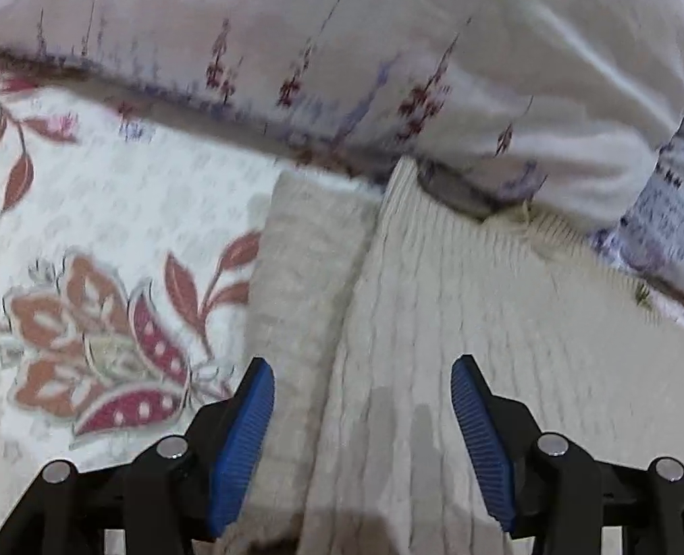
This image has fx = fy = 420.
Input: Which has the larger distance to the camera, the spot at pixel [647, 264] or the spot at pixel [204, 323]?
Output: the spot at pixel [647, 264]
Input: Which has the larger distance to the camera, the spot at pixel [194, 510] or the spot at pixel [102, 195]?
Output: the spot at pixel [102, 195]
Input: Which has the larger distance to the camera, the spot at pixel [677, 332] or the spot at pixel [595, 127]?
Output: the spot at pixel [677, 332]
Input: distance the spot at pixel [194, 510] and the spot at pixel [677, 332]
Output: 18.0 inches
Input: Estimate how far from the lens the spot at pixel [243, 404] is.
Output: 3.6 inches
